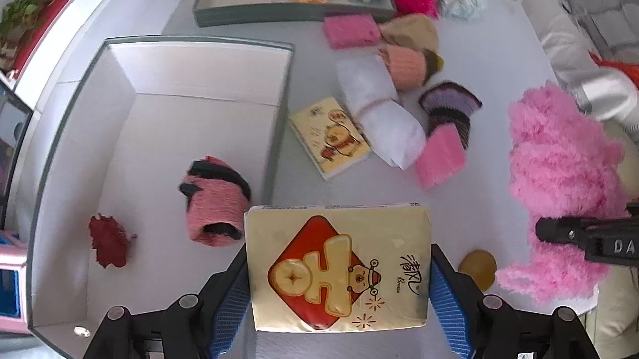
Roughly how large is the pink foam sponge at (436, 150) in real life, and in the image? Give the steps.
Real size ≈ 4.6 cm
Endpoints: (431, 133), (447, 180)
Apparent size = √((447 − 431)² + (180 − 133)²) = 50 px
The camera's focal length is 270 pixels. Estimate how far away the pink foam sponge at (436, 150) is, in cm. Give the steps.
Distance from the camera = focal length × real size / apparent size = 270 × 4.6 / 50 = 24.8 cm
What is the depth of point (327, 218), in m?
0.095
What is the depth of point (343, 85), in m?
0.267
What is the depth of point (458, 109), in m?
0.277
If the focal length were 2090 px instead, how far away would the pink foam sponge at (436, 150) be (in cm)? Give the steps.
Distance from the camera = focal length × real size / apparent size = 2090 × 4.6 / 50 = 192.3 cm
